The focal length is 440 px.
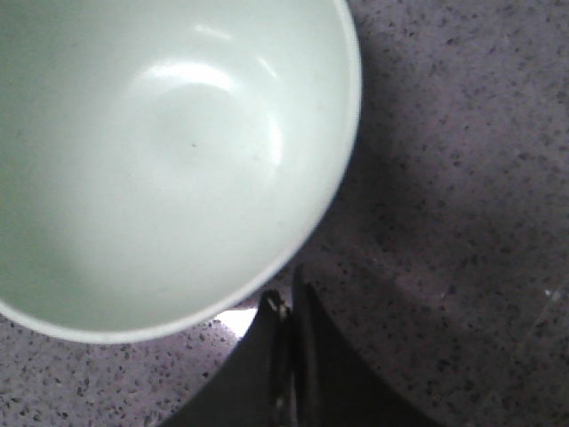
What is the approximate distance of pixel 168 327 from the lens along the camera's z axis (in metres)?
0.106

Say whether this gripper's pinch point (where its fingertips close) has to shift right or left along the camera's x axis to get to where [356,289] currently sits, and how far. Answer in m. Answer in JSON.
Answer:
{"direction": "right", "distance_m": 0.024}

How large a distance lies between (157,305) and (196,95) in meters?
0.086

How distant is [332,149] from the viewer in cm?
11.6

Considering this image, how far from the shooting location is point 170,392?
16.2 cm

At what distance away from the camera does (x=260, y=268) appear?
0.359 feet

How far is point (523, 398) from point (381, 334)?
0.048 metres

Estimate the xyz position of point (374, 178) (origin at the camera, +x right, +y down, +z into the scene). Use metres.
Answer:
(0.035, -0.009, 0.165)

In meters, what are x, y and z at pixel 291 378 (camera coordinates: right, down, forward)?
(0.002, 0.040, 0.100)

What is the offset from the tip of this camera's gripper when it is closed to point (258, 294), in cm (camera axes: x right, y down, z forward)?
(-1.2, 0.2, 4.8)

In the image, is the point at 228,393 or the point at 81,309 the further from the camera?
the point at 81,309

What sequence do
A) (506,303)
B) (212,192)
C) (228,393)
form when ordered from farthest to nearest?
(212,192)
(506,303)
(228,393)

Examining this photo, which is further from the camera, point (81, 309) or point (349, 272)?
point (349, 272)

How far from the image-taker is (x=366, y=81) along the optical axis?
6.80 inches

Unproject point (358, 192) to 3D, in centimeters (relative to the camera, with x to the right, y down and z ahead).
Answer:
(2.9, -0.4, 16.5)

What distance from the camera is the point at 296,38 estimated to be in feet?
0.462

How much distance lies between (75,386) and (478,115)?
0.183 m

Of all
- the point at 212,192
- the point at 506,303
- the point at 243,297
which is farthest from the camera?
the point at 212,192

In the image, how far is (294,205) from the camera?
0.140 m

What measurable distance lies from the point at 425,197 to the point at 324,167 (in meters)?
0.058

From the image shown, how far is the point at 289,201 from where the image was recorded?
14.9 cm

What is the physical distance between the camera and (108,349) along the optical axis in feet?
0.553

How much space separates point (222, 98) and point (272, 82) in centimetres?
2.3

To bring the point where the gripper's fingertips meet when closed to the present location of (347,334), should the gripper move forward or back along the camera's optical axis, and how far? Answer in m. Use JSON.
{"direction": "forward", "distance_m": 0.040}

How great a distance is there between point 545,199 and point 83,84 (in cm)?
17.2

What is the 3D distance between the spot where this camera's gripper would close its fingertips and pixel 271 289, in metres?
0.048

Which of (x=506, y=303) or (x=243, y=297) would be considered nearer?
(x=243, y=297)
